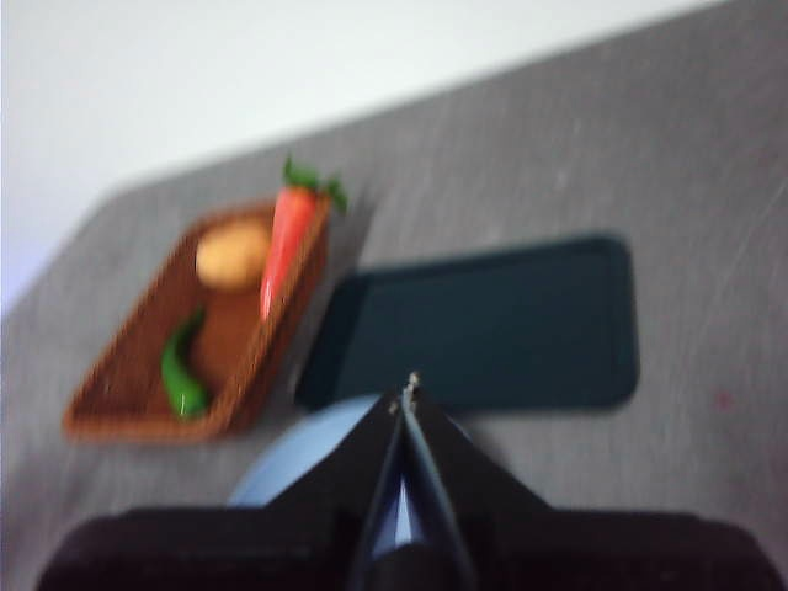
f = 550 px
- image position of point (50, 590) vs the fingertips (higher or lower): lower
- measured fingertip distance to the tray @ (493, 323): 31.5 cm
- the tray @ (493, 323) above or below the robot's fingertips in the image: above
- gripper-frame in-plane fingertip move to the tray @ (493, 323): right 6.9 cm and down 10.5 cm
